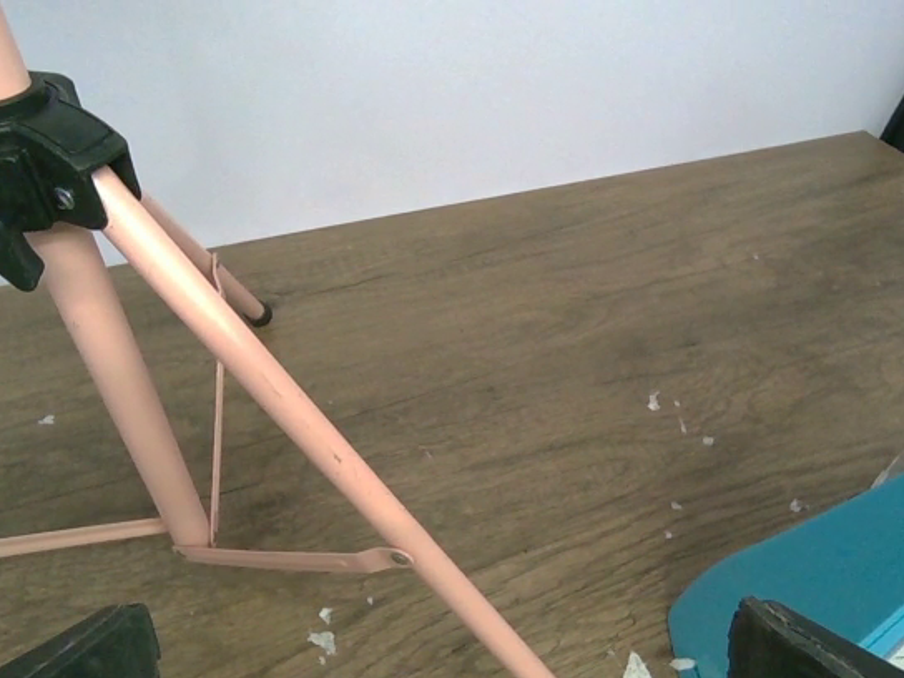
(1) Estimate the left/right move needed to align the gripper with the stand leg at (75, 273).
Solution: 114 mm left.
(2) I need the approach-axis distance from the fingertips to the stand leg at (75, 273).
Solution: Around 127 mm.
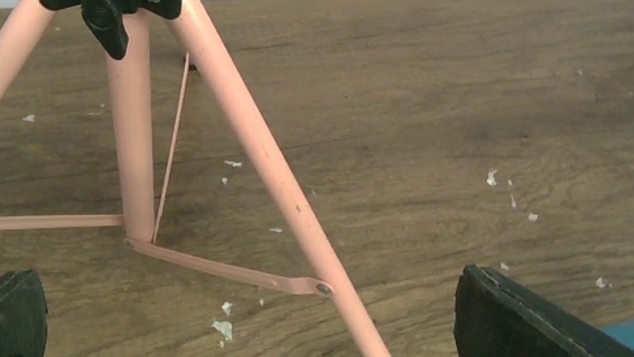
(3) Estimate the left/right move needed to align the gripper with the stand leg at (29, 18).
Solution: 77 mm left.
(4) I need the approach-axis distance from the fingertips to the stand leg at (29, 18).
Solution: Around 104 mm.
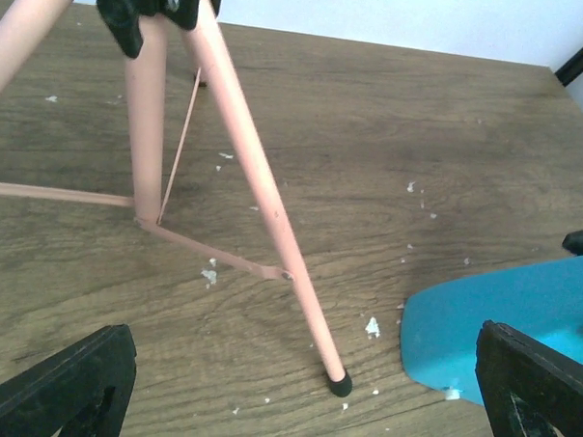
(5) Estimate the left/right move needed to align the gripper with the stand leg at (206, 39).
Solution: 40 mm left.
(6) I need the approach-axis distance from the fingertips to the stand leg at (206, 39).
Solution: Around 93 mm.
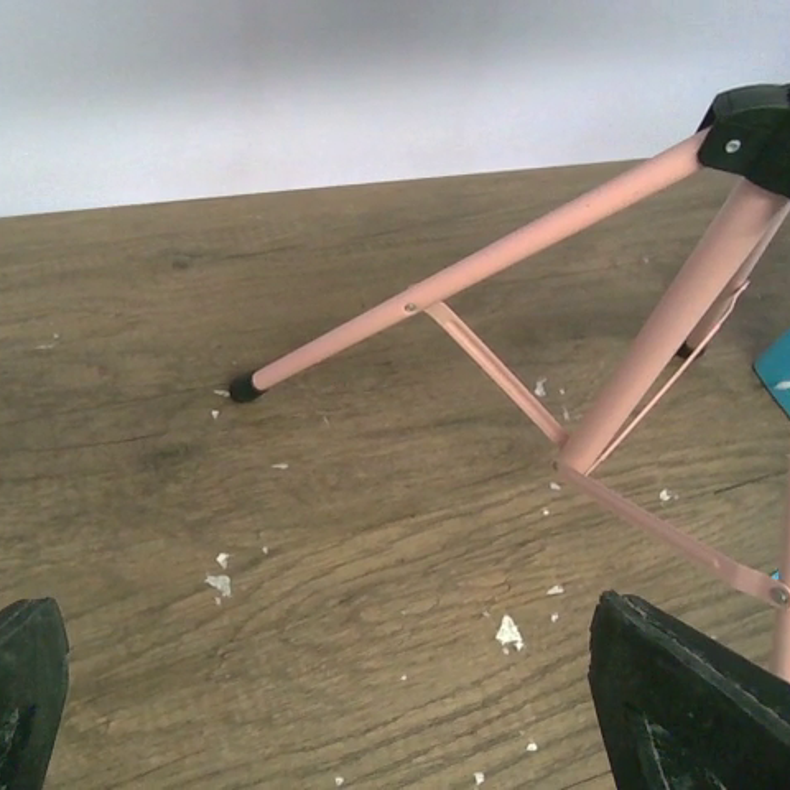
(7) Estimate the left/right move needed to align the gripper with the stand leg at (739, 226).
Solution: 161 mm right.
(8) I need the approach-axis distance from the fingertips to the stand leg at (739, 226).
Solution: Around 182 mm.
